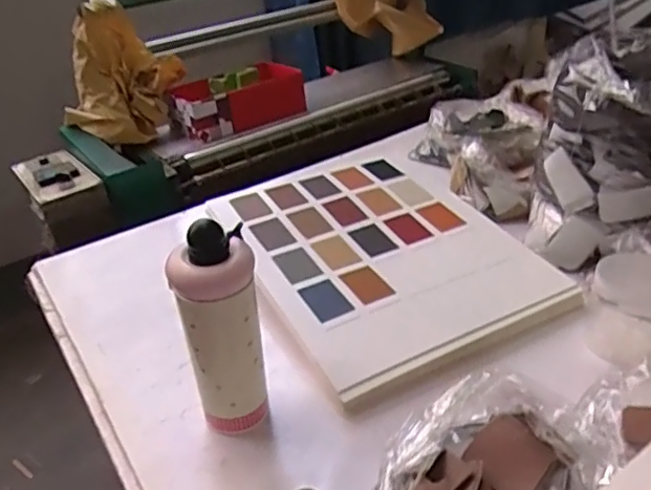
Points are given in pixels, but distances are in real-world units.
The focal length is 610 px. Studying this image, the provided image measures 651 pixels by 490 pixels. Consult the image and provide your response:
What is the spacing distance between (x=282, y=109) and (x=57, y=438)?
1.067m

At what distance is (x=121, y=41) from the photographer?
49.20 inches

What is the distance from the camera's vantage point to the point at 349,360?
2.252 ft

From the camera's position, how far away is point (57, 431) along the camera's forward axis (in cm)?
165.4

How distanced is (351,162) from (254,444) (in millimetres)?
560

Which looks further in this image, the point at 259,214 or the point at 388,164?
the point at 388,164

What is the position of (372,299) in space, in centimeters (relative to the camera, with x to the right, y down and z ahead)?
(5.9, 6.8, 76.2)

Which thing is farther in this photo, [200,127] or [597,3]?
[597,3]

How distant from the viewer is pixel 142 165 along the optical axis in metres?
1.101

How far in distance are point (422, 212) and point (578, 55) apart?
0.299m

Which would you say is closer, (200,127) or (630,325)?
(630,325)

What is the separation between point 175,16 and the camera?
1.390m

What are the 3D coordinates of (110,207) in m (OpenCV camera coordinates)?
(-0.377, -0.066, 1.081)

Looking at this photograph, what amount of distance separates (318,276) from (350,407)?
19.8 centimetres

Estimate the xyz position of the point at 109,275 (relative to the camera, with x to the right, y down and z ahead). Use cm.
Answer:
(-32.2, 4.5, 91.7)

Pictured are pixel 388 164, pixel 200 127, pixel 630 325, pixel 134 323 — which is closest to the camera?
pixel 630 325

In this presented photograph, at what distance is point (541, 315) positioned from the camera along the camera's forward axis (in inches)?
29.63

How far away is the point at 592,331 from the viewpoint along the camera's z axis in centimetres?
72.8

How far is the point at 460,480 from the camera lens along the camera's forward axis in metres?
0.517

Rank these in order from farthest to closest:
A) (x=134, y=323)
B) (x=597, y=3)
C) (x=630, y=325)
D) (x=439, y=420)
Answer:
(x=597, y=3), (x=134, y=323), (x=630, y=325), (x=439, y=420)

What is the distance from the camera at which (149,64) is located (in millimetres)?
1299

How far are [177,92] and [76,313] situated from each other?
0.593m

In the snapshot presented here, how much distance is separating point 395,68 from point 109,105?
0.756m
